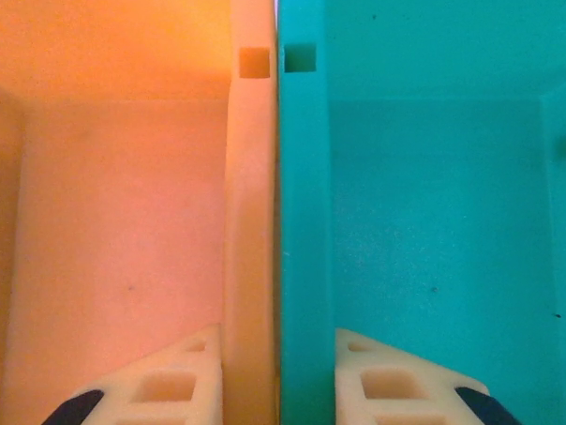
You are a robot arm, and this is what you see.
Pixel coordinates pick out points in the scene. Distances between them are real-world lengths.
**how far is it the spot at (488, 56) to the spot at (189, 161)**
118 mm

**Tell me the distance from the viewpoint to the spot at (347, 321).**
143 mm

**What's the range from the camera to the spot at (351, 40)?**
122 mm

